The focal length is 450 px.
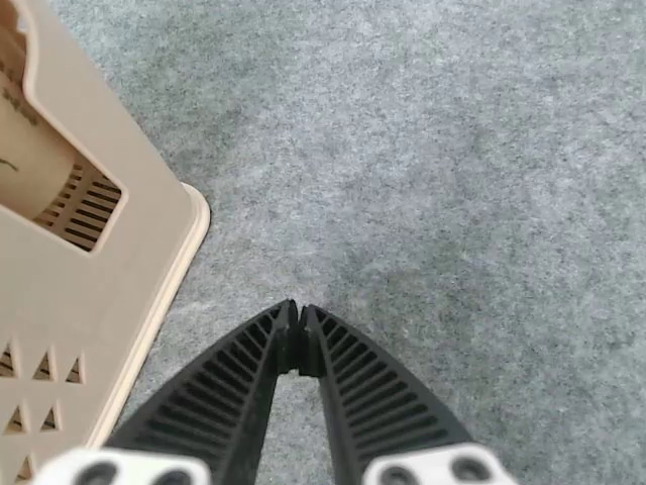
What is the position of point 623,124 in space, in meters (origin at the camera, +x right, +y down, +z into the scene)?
(0.126, -0.052, 0.199)

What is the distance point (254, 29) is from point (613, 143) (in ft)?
0.593

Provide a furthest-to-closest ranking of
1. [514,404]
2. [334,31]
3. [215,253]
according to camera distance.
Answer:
[334,31], [215,253], [514,404]

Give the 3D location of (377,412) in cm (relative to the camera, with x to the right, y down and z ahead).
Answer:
(0.8, 3.3, 8.9)

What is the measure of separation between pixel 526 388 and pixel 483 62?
0.489ft

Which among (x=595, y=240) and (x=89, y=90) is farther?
(x=595, y=240)

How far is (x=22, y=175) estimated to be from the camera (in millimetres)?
113

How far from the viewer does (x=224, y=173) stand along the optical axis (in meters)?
0.209

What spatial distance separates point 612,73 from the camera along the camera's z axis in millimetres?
209

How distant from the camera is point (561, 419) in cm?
16.1

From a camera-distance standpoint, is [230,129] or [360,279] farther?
[230,129]

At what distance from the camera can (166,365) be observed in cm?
18.1

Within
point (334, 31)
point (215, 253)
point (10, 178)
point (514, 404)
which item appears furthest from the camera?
point (334, 31)

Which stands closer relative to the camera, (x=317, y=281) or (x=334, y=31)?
(x=317, y=281)

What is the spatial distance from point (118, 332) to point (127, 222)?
0.142 ft

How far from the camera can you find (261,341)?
11.8 cm

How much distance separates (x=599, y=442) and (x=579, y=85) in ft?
0.496

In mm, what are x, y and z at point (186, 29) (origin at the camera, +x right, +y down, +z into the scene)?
(-78, -113, 243)

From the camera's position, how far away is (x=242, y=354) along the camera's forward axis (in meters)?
0.108

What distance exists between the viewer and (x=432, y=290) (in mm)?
181

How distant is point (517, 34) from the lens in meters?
0.222

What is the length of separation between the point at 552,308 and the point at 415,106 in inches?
4.22

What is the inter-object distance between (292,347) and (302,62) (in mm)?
159
